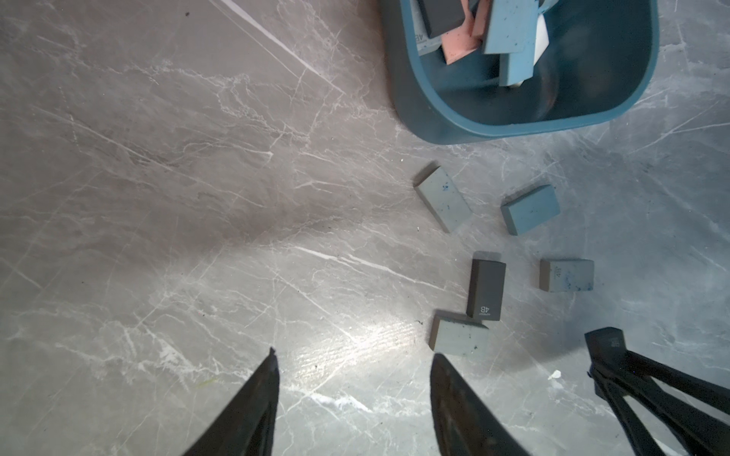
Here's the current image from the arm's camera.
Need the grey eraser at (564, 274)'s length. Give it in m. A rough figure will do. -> 0.05
